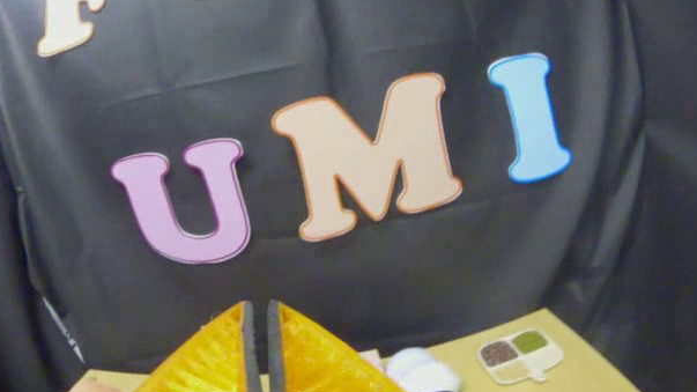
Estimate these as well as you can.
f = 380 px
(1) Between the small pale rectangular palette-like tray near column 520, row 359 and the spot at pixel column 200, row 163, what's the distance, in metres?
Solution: 0.797 metres
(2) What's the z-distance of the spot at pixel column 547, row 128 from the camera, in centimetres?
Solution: 76.2 centimetres
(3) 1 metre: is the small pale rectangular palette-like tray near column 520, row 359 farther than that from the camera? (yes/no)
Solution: No
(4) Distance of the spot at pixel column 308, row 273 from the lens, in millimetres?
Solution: 796 millimetres
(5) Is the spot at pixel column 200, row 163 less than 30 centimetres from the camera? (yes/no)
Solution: No
